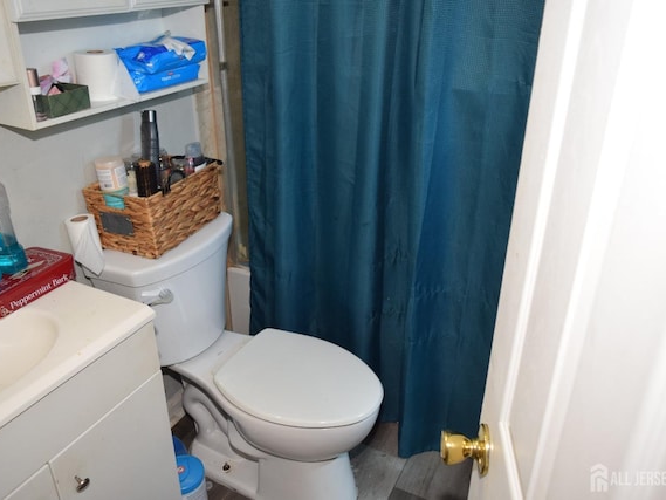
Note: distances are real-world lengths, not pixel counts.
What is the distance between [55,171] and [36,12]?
0.42 metres

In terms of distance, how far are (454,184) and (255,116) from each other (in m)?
0.62

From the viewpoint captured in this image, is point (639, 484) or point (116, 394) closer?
point (639, 484)

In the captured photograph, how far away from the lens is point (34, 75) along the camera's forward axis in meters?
1.15

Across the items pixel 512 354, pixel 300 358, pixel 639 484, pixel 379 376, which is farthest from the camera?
pixel 379 376

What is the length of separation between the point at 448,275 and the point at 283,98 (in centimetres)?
68

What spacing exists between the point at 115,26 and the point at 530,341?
1.32 meters

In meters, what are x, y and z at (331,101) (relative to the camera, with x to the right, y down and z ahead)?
(0.00, -0.41, 1.53)

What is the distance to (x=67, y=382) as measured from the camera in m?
1.00

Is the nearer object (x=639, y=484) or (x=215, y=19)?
(x=639, y=484)

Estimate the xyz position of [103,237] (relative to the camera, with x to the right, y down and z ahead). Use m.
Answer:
(-0.61, -0.03, 1.48)

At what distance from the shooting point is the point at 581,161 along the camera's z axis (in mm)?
474

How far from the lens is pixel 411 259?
1.55 m

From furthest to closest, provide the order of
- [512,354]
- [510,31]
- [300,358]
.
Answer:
[300,358], [510,31], [512,354]

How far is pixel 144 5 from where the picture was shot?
4.25 ft

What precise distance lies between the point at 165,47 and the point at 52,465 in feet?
3.32

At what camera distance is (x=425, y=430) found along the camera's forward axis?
181 centimetres

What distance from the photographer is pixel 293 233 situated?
168cm

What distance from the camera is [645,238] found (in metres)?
0.37

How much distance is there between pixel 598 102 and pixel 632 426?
0.25m

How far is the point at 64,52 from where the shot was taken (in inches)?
52.1

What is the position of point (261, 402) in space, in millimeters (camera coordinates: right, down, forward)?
(-181, 387, 1401)
